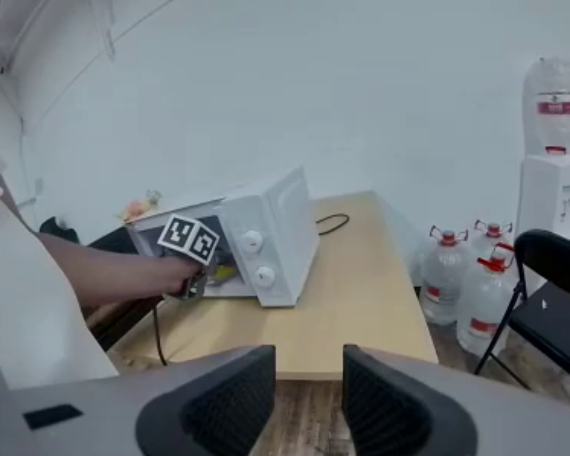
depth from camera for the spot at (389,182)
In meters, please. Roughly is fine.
The camera sees the spot at (389,182) at a depth of 1.07 meters.
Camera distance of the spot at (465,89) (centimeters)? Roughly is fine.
The camera is separated from the spot at (465,89) by 81 centimeters.
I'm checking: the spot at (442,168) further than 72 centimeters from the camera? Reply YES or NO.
YES
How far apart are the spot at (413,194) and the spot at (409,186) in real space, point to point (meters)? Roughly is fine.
The distance of the spot at (413,194) from the spot at (409,186) is about 0.05 meters.
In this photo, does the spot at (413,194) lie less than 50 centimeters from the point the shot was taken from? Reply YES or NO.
NO
